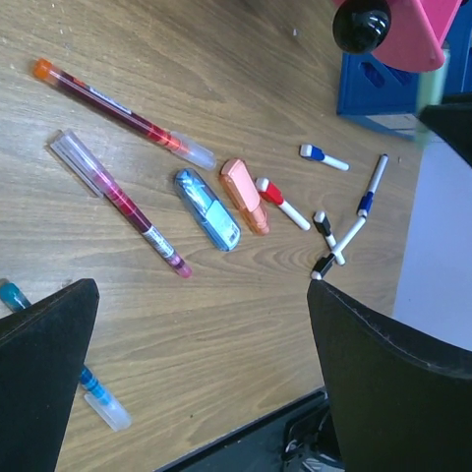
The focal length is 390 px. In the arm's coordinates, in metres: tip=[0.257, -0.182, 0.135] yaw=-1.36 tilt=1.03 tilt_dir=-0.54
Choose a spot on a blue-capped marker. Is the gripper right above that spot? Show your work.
Blue-capped marker: pixel (312, 152)
Going straight down, the gripper lands at: (55, 245)
Error right in the image ≈ 0.276 m
Error up in the image ≈ 0.057 m
Image right, in the arm's axes = (cos(yaw), sin(yaw)) = (cos(-1.36), sin(-1.36)) = (0.209, -0.978)
Image up, in the arm's axes = (-sin(yaw), cos(yaw)) = (0.978, 0.209)
Move = error right × image right + error up × image up = 0.276 × (0.209, -0.978) + 0.057 × (0.978, 0.209) = (0.113, -0.258) m
Target = tip + move = (0.257, -0.182) + (0.113, -0.258) = (0.370, -0.440) m
Distance to move = √(0.113² + (-0.258)²) = 0.282 m
Lined up (within 0.02 m)? 0.282 ≥ 0.02, so no
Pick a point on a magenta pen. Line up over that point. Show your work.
Magenta pen: pixel (65, 145)
Going straight down, the gripper lands at: (55, 245)
Error right in the image ≈ 0.007 m
Error up in the image ≈ 0.058 m
Image right, in the arm's axes = (cos(yaw), sin(yaw)) = (cos(-1.36), sin(-1.36)) = (0.209, -0.978)
Image up, in the arm's axes = (-sin(yaw), cos(yaw)) = (0.978, 0.209)
Move = error right × image right + error up × image up = 0.007 × (0.209, -0.978) + 0.058 × (0.978, 0.209) = (0.058, 0.005) m
Target = tip + move = (0.257, -0.182) + (0.058, 0.005) = (0.315, -0.177) m
Distance to move = √(0.058² + 0.005²) = 0.058 m
Lined up before the move (within 0.02 m)? 0.058 ≥ 0.02, so no
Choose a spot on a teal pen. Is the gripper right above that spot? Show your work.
Teal pen: pixel (98, 397)
Going straight down, the gripper lands at: (55, 245)
Error right in the image ≈ 0.019 m
Error up in the image ≈ -0.108 m
Image right, in the arm's axes = (cos(yaw), sin(yaw)) = (cos(-1.36), sin(-1.36)) = (0.209, -0.978)
Image up, in the arm's axes = (-sin(yaw), cos(yaw)) = (0.978, 0.209)
Move = error right × image right + error up × image up = 0.019 × (0.209, -0.978) + (-0.108) × (0.978, 0.209) = (-0.102, -0.041) m
Target = tip + move = (0.257, -0.182) + (-0.102, -0.041) = (0.155, -0.223) m
Distance to move = √((-0.102)² + (-0.041)²) = 0.110 m
Lined up (within 0.02 m)? 0.110 ≥ 0.02, so no
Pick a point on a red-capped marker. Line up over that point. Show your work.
Red-capped marker: pixel (270, 194)
Going straight down, the gripper lands at: (55, 245)
Error right in the image ≈ 0.204 m
Error up in the image ≈ 0.019 m
Image right, in the arm's axes = (cos(yaw), sin(yaw)) = (cos(-1.36), sin(-1.36)) = (0.209, -0.978)
Image up, in the arm's axes = (-sin(yaw), cos(yaw)) = (0.978, 0.209)
Move = error right × image right + error up × image up = 0.204 × (0.209, -0.978) + 0.019 × (0.978, 0.209) = (0.061, -0.196) m
Target = tip + move = (0.257, -0.182) + (0.061, -0.196) = (0.318, -0.378) m
Distance to move = √(0.061² + (-0.196)²) = 0.205 m
Lined up before the move (within 0.02 m)? 0.205 ≥ 0.02, so no
